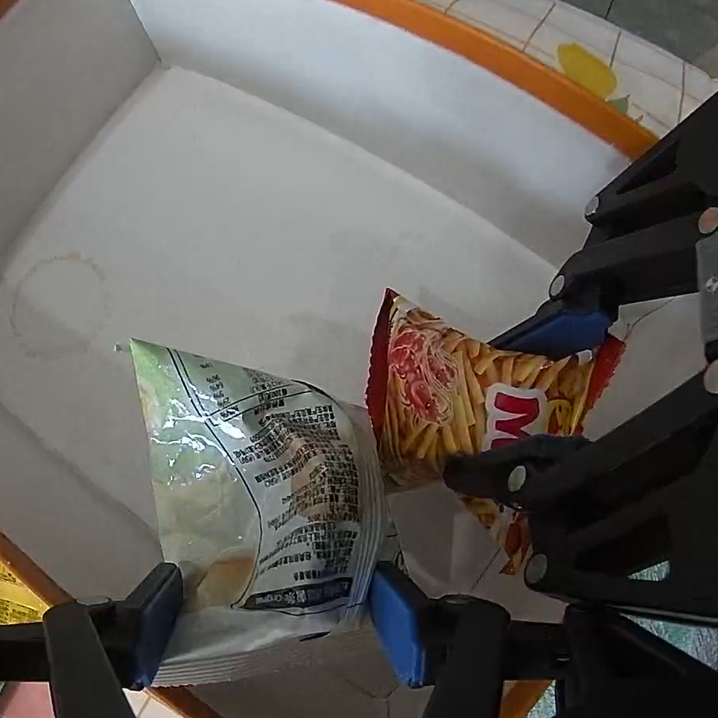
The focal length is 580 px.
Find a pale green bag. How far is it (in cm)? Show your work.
Position in the image: (265, 494)
Edges: (155, 513), (385, 495)
Size in pixels = √((385 − 155)² + (513 − 495)²) = 231 px
True size ≈ 6.0 cm
Depth = focal length × true size ÷ size in pixels = 580 × 6.0 ÷ 231 = 15.1 cm
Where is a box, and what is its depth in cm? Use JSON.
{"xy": [22, 110], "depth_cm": 23.4}
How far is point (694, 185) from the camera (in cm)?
10.8
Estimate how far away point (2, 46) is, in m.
0.196
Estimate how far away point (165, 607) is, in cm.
12.6
